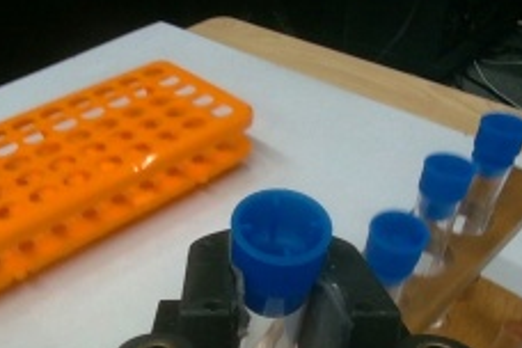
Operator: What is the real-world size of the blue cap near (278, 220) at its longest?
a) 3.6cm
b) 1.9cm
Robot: b) 1.9cm
